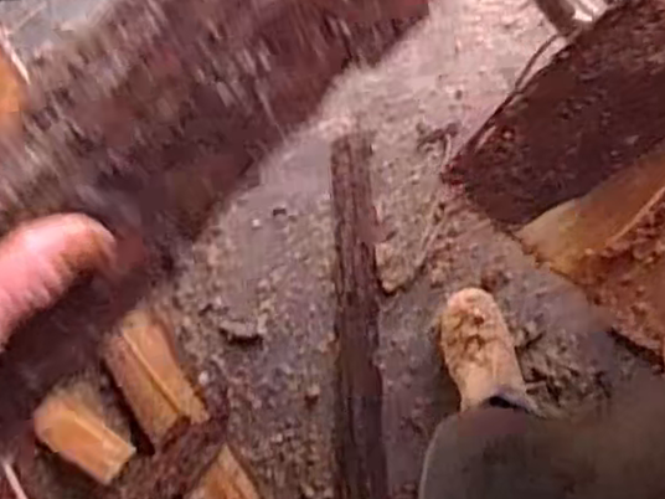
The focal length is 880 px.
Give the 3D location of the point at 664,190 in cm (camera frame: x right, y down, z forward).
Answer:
(16.0, -2.8, 41.0)

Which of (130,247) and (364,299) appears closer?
(130,247)

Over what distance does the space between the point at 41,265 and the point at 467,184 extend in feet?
0.634

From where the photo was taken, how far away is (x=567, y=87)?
1.318 ft

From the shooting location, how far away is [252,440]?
1376 millimetres

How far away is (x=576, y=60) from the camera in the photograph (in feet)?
1.310

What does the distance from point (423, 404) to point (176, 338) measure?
0.385 metres

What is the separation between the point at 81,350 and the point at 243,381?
104.8 centimetres

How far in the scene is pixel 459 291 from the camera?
126.6 centimetres

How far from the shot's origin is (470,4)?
50.74 inches

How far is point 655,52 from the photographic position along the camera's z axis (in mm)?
398

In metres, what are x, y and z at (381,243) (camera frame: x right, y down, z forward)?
(0.077, -0.010, 1.330)

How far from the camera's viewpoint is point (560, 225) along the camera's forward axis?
1.363ft

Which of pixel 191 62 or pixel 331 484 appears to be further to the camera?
pixel 331 484

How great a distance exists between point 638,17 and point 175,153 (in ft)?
0.735

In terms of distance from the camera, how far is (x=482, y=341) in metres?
1.258

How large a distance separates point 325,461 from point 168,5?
111.4cm

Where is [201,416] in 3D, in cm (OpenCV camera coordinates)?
(-19.1, 24.8, 138.4)

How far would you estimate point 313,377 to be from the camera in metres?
1.361

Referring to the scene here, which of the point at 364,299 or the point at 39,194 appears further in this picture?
the point at 364,299

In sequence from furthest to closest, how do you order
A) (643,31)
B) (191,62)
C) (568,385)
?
(568,385) > (643,31) > (191,62)

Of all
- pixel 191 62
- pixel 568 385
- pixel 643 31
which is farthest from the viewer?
pixel 568 385

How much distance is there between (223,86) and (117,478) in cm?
120.1
